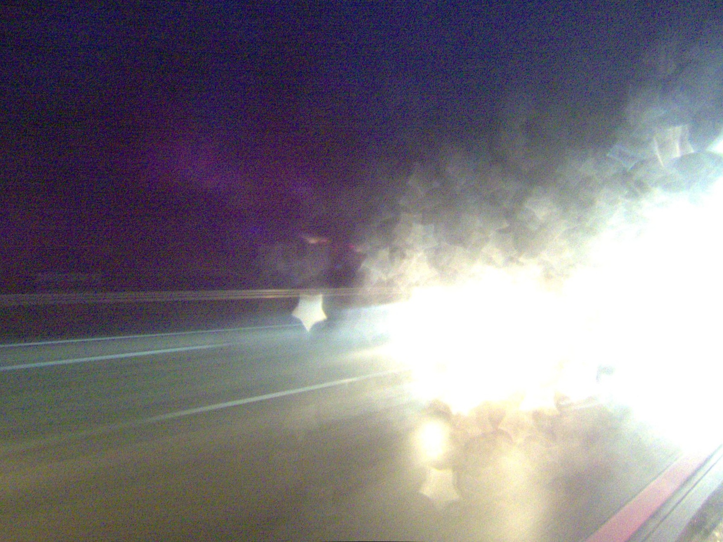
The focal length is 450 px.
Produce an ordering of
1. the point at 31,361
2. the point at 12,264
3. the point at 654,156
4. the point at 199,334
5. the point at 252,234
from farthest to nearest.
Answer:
the point at 654,156, the point at 252,234, the point at 12,264, the point at 199,334, the point at 31,361

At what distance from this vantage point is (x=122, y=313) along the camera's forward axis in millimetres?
13267

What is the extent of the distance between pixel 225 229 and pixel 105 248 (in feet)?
70.0

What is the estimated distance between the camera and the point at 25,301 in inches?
477

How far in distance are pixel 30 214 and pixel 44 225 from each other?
81 centimetres

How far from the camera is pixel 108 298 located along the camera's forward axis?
1314 cm

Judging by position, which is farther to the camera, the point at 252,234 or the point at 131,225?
the point at 252,234

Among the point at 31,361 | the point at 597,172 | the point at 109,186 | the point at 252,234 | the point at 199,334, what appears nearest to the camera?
the point at 31,361

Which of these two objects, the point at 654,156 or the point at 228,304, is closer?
the point at 228,304

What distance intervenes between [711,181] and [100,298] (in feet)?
230

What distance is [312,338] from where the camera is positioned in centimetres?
935

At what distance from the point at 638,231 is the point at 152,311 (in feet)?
167

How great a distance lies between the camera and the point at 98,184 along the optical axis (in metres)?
19.4

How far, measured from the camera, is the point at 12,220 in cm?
1781

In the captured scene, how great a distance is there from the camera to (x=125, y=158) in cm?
1897

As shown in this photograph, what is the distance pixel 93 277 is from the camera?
12965 mm

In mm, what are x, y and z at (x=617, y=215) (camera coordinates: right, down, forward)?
(27600, -5774, 47702)

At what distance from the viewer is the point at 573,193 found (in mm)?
49895

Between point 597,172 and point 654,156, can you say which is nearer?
point 597,172

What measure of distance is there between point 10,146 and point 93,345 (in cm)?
978

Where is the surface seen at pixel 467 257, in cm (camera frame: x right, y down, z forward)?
(778, -96, 3279)

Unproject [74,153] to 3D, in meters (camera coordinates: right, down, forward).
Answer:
(-15.20, -5.97, 23.97)

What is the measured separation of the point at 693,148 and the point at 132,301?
7240 cm
